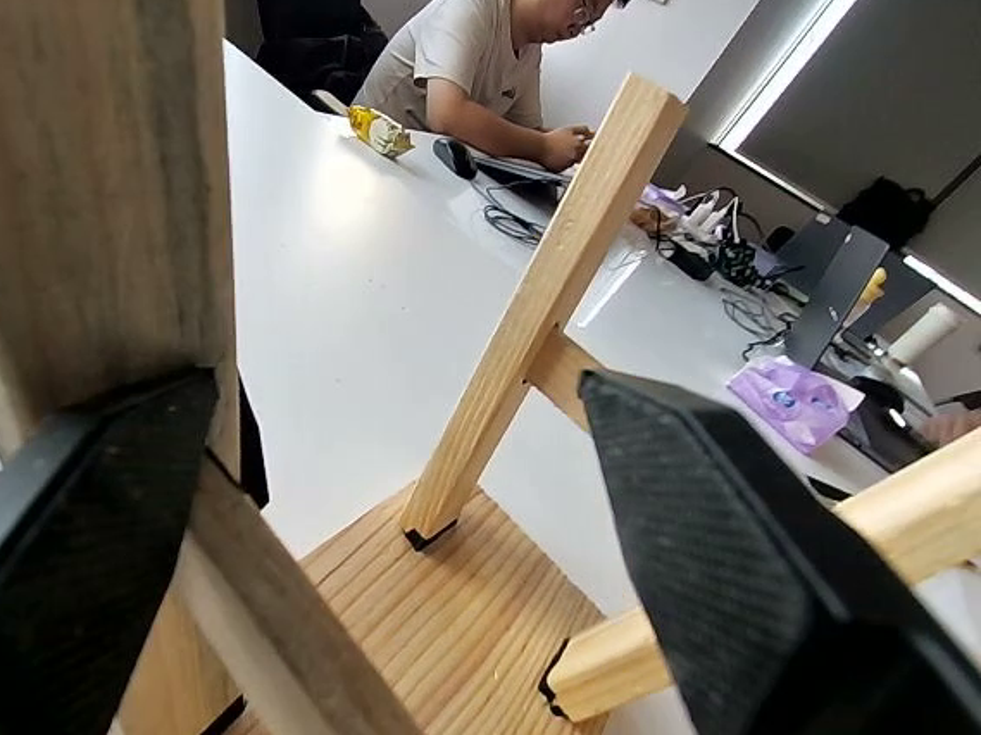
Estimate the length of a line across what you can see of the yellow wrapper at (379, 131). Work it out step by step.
Actual size ≈ 9.6 cm
Opposite edges: (349, 111), (405, 149)
Size in pixels = sqrt((405 - 349)^2 + (149 - 111)^2) = 68 px
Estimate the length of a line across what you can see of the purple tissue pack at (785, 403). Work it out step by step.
Actual size ≈ 8.4 cm
Opposite edges: (769, 423), (814, 371)
Size in pixels = sqrt((814 - 769)^2 + (423 - 371)^2) = 69 px
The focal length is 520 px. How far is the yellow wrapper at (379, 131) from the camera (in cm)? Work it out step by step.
Depth = focal length * actual size / size in pixels = 520 * 9.6 / 68 = 73.4 cm
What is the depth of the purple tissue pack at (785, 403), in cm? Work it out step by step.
Depth = focal length * actual size / size in pixels = 520 * 8.4 / 69 = 63.3 cm
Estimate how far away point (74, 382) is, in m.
0.080
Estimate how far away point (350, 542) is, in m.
0.254
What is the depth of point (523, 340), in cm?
22.5
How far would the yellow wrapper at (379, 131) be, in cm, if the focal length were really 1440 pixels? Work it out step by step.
Depth = focal length * actual size / size in pixels = 1440 * 9.6 / 68 = 203.3 cm
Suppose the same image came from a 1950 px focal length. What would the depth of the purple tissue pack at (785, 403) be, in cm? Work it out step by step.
Depth = focal length * actual size / size in pixels = 1950 * 8.4 / 69 = 237.4 cm
